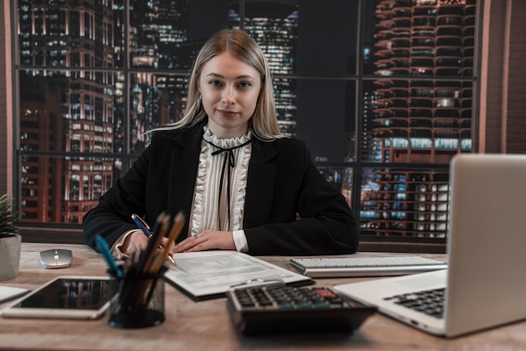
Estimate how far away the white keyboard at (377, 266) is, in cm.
102.3
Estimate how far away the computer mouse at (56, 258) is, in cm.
104.1
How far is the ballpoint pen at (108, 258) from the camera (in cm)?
66.6
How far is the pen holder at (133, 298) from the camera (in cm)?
67.1
